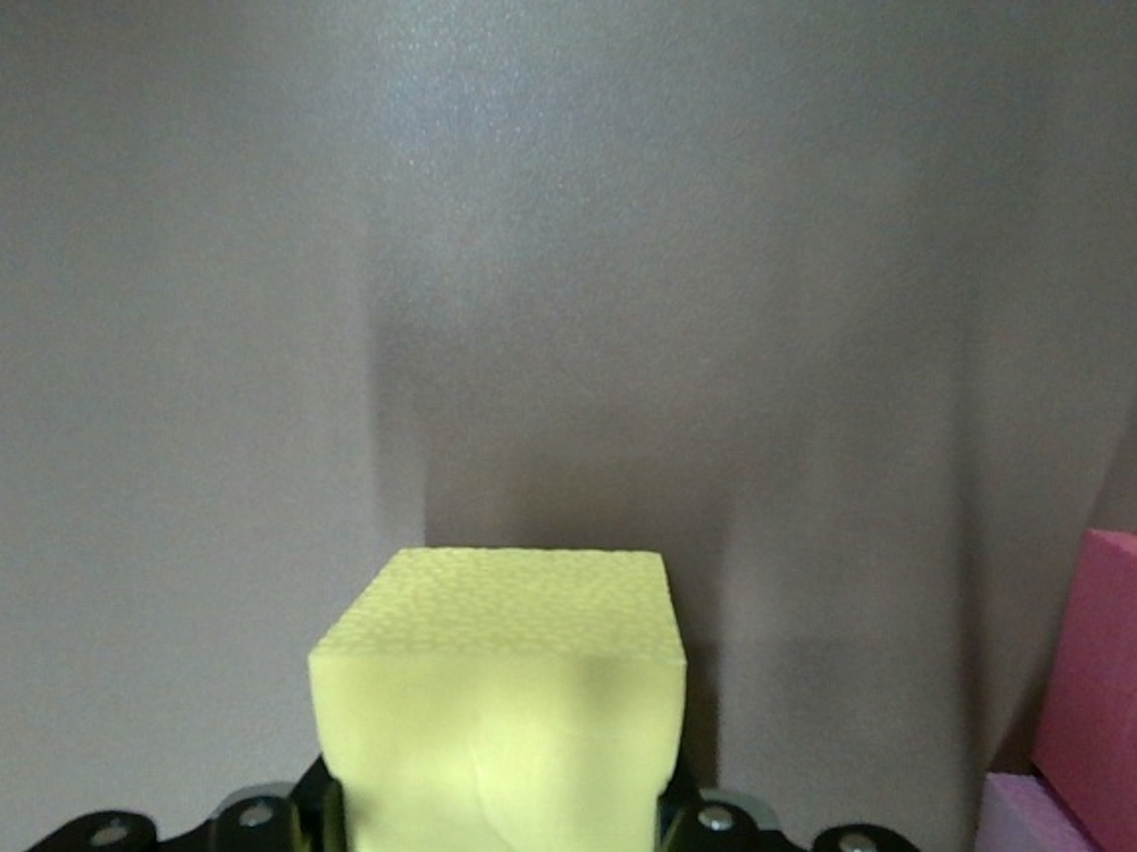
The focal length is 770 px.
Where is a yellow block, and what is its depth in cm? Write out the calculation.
Pixel: (499, 690)
Edges: (323, 748), (675, 748)
Size in the image = 675 - 323 = 352 px
Actual size ~ 5.7 cm
Depth = focal length * actual size / size in the image = 770 * 5.7 / 352 = 12.5 cm
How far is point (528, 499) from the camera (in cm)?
18.2
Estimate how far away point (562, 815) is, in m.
0.124
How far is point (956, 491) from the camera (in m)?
0.173
